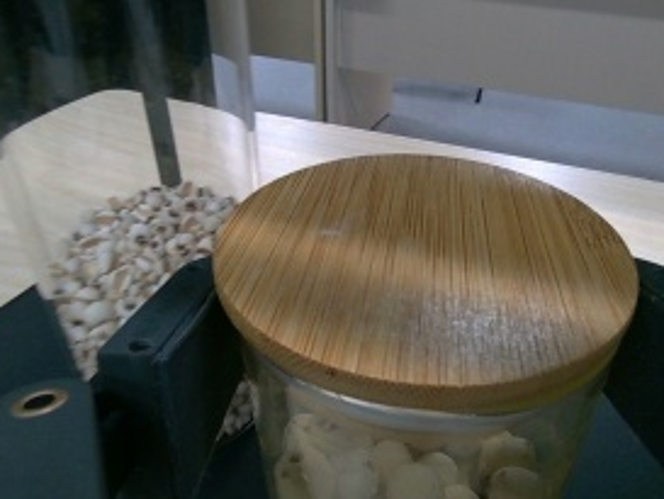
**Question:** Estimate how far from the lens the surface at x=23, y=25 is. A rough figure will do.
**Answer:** roughly 11 cm

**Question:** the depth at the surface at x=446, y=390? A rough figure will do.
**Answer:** roughly 6 cm

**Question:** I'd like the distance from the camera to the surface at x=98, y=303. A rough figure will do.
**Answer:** roughly 14 cm

